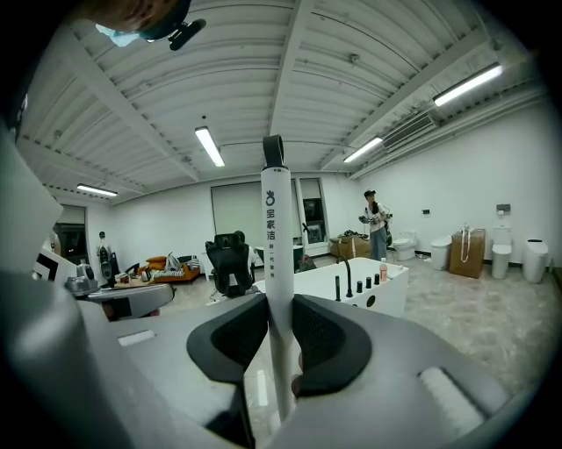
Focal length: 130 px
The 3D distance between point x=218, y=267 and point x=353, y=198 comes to 4.32 metres.
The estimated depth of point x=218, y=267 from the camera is 1.47 metres.
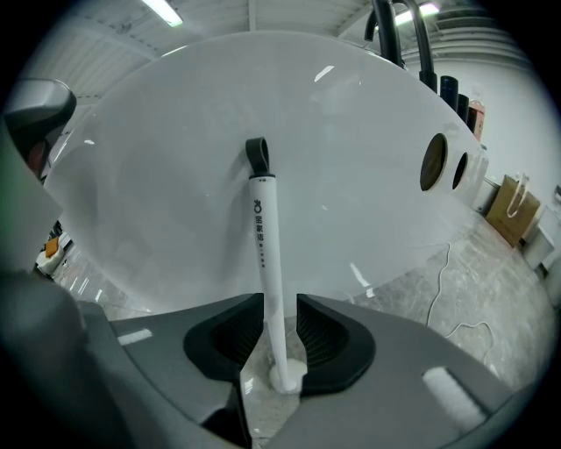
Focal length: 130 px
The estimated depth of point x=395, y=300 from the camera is 0.36 metres.
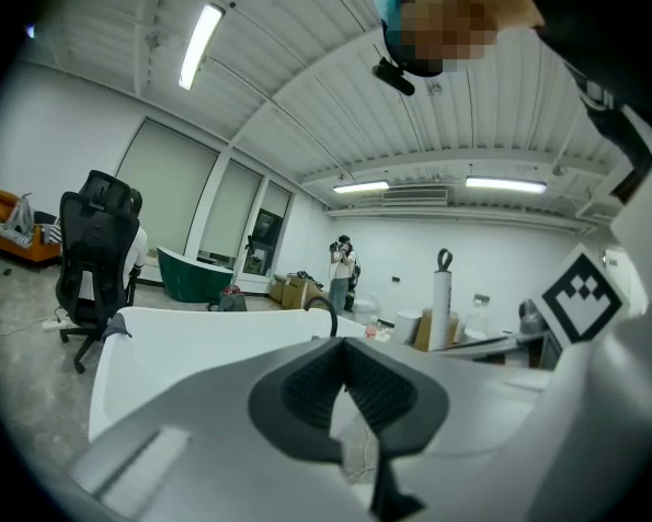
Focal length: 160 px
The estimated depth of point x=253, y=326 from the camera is 0.95 metres.
